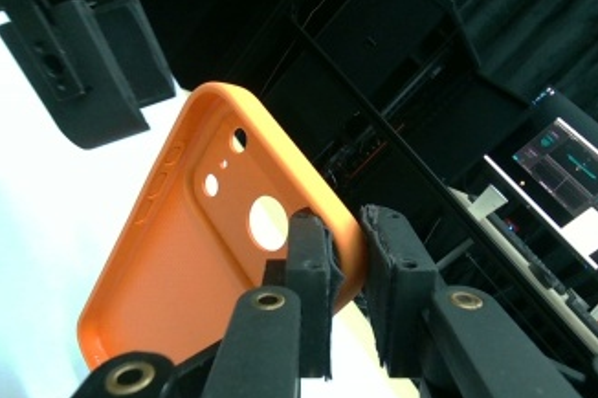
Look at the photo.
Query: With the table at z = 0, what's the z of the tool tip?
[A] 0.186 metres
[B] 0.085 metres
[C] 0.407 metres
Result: A
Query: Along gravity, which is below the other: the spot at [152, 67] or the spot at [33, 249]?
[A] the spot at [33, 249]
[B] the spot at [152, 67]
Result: A
